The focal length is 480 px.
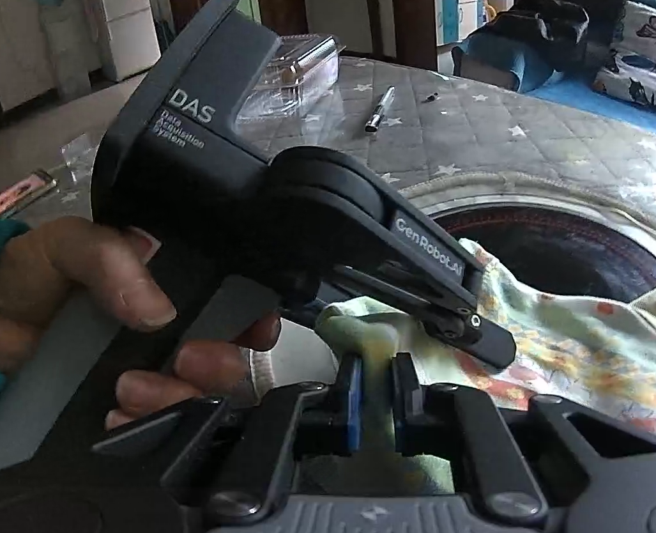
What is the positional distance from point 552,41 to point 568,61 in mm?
116

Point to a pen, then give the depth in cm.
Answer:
(379,110), 51.2 cm

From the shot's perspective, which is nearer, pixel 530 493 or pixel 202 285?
pixel 530 493

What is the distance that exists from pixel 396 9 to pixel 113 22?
2.68m

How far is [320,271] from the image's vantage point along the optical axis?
0.498 feet

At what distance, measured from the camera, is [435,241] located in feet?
0.52

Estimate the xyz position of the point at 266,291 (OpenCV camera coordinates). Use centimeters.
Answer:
(-2.1, 0.8, 16.0)

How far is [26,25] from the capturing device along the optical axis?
3244mm

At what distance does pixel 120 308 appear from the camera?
0.13m

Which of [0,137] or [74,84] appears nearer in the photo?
[0,137]

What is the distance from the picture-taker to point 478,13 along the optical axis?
3.17 meters

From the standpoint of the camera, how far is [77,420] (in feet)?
0.44

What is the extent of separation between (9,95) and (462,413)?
4.72m

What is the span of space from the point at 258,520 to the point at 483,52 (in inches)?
58.76

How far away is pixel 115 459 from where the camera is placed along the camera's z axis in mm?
65

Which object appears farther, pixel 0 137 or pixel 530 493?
pixel 0 137

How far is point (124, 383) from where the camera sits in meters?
0.13

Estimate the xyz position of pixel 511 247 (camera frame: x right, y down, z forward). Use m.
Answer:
(0.128, -0.013, 0.315)
